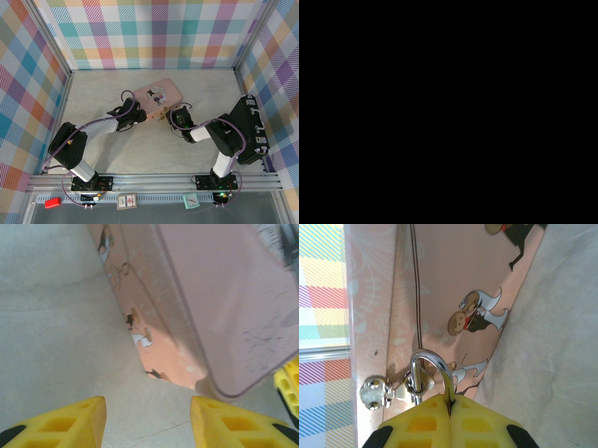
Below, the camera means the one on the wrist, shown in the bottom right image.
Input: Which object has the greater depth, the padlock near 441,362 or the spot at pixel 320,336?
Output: the spot at pixel 320,336
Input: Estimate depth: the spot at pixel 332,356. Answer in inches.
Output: around 28.9 inches
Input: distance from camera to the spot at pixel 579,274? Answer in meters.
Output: around 0.077 meters
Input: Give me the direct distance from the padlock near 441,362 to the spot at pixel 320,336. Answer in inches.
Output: around 28.8 inches
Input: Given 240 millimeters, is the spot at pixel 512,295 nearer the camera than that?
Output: yes
